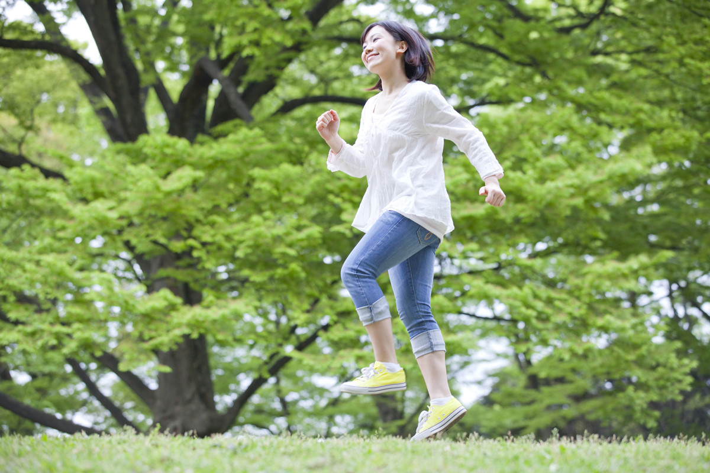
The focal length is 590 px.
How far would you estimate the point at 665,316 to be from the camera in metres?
10.6

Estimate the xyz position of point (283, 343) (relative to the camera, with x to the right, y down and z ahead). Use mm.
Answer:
(-1065, 1596, 8891)

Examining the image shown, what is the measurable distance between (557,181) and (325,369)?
401 centimetres

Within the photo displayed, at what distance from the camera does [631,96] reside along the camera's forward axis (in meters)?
8.80

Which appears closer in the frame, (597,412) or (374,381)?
(374,381)

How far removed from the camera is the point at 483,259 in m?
8.48

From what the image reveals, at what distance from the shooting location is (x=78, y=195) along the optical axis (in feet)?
27.1

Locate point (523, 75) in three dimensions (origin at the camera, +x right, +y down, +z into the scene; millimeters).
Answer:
(2644, -2515, 9312)

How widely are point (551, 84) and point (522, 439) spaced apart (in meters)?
6.40

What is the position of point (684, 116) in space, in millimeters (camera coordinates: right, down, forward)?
(5631, -2056, 10156)

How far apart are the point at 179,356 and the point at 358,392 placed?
7.04 metres

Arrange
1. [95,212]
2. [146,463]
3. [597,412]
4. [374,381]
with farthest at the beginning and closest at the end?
[597,412], [95,212], [374,381], [146,463]

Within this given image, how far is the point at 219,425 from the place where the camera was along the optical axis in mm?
9336

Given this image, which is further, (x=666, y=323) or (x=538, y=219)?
(x=666, y=323)

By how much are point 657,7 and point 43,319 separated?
9.57 meters

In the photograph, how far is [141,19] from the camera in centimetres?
1074

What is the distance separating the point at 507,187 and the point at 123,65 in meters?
6.70

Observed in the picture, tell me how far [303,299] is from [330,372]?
1.06m

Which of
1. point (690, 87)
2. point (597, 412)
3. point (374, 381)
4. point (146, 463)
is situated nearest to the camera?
point (146, 463)

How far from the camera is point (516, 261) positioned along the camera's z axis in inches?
323

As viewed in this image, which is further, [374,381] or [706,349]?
[706,349]

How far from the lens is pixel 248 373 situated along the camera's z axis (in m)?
14.0

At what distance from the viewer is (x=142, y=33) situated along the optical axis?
9.59 meters
